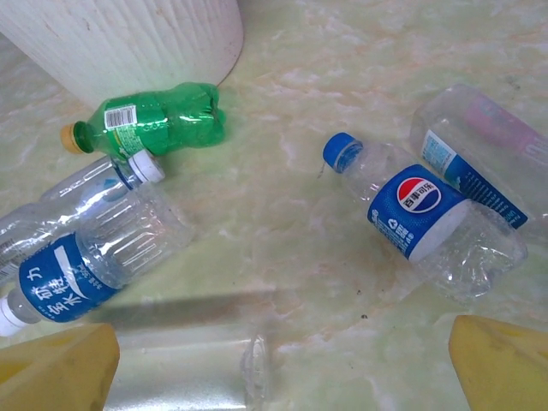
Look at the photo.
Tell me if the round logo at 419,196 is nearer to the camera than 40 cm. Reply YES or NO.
YES
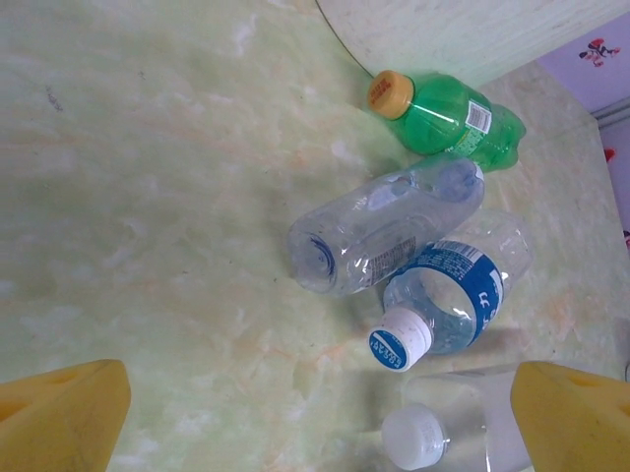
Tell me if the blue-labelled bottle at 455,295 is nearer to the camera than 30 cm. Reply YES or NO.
YES
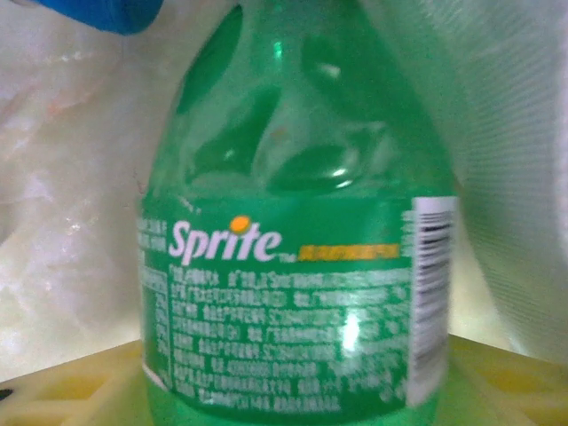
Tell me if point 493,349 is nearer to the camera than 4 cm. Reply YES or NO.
NO
